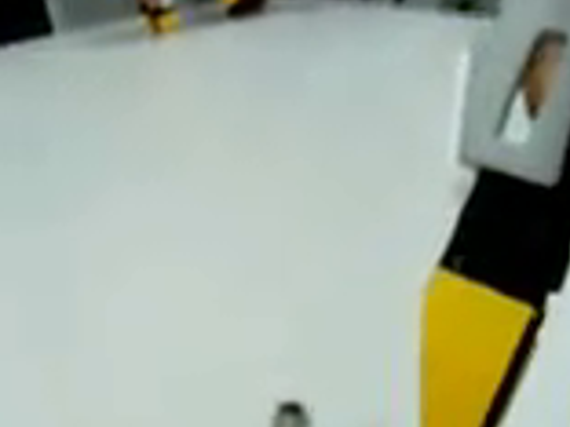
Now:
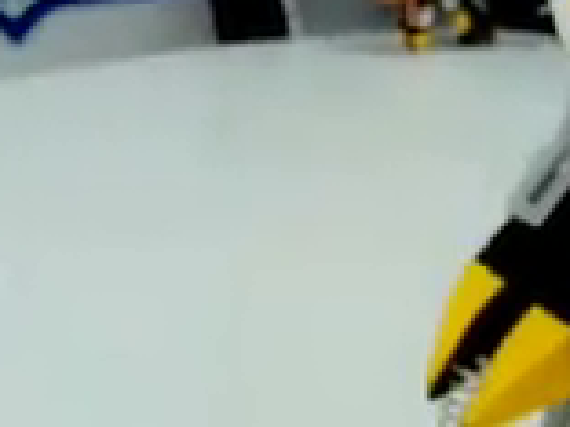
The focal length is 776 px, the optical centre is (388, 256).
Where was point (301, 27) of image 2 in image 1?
[63, 21]
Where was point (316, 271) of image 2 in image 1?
[54, 293]
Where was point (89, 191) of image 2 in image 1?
out of view
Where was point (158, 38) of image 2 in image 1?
out of view
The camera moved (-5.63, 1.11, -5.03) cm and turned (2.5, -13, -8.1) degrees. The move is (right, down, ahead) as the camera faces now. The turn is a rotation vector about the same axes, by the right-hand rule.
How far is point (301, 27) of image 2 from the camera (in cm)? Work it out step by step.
Same point in image 1: (63, 21)
Lens distortion: too large to triangulate
Estimated depth ≈ 152.8 cm
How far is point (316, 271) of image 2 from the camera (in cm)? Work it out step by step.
Same point in image 1: (54, 293)
Lens distortion: too large to triangulate
Estimated depth ≈ 55.2 cm
